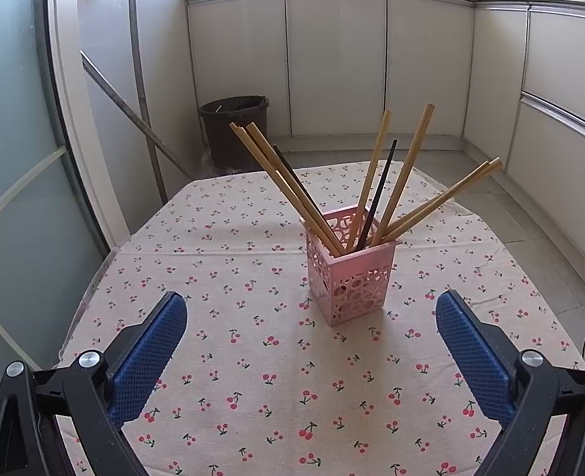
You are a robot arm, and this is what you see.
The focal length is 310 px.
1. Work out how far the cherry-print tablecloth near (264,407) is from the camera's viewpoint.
25.8 cm
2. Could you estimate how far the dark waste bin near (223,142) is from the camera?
102.5 cm
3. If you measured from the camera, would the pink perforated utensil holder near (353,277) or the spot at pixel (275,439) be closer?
the spot at pixel (275,439)
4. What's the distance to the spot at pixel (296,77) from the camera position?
112.6 cm
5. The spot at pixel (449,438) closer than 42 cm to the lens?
yes
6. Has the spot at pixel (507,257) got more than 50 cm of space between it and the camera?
no
